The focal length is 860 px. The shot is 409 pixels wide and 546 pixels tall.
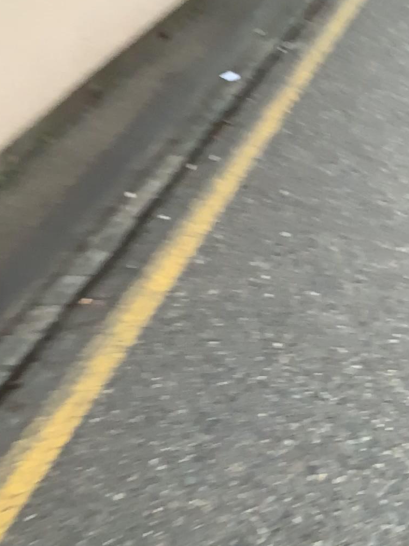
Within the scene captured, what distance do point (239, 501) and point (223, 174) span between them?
173 cm

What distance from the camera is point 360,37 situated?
4.37 meters

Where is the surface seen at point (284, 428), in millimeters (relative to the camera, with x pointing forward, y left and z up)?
(1981, -181, -353)

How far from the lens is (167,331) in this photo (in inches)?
96.1

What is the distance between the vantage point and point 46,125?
393 centimetres

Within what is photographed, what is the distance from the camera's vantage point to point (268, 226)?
2.85 meters

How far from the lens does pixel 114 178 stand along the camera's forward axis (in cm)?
341

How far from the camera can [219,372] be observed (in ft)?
7.29

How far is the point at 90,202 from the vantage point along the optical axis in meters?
3.25

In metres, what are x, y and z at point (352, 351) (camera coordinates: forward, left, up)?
(2.17, -0.37, -0.20)

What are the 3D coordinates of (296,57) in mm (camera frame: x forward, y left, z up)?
(4316, -463, 1088)

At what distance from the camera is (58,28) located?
3.86 meters

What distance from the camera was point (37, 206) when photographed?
3.28 metres
